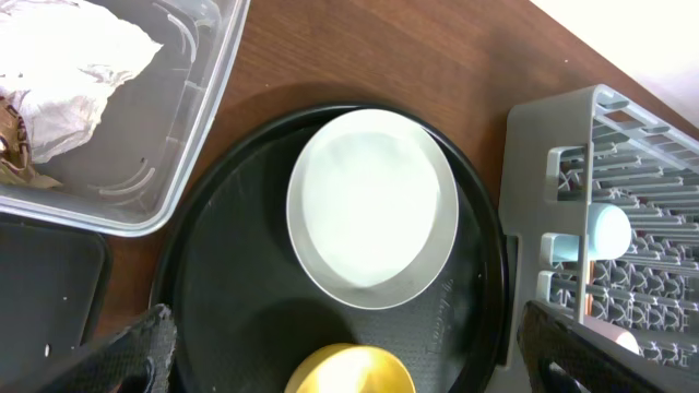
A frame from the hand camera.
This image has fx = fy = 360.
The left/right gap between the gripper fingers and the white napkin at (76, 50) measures 7in left.
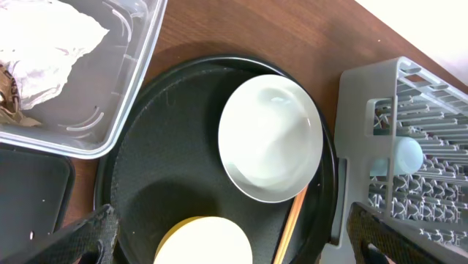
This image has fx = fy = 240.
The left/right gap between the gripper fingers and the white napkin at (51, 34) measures 7in left.
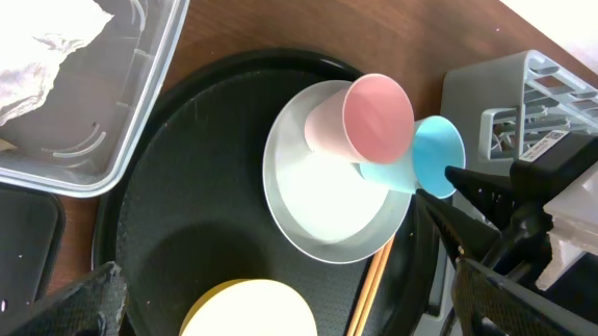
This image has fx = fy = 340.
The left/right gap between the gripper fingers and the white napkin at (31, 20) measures 7in left.
